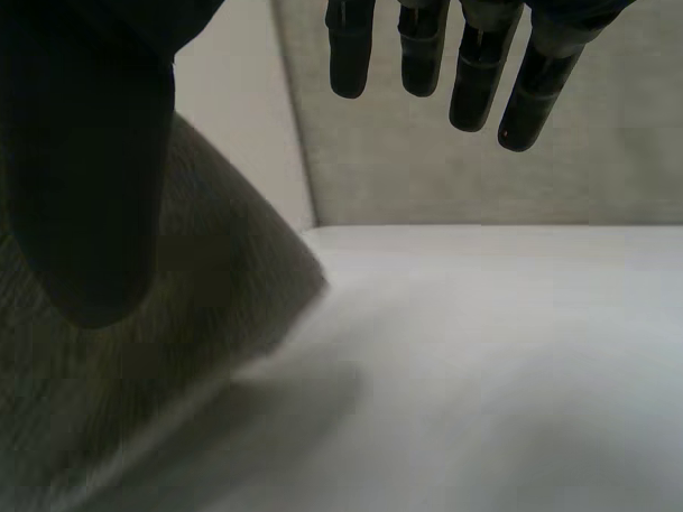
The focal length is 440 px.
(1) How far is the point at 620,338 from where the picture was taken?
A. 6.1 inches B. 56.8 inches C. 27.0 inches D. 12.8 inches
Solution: D. 12.8 inches
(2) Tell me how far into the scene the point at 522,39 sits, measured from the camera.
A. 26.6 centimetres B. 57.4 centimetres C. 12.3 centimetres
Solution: B. 57.4 centimetres
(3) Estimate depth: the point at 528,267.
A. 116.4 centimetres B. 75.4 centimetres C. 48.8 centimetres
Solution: C. 48.8 centimetres
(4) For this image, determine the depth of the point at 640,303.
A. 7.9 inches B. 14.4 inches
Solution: B. 14.4 inches
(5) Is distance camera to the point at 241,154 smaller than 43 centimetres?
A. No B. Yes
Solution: A. No
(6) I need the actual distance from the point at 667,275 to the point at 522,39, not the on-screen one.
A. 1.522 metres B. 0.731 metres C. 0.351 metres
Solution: C. 0.351 metres
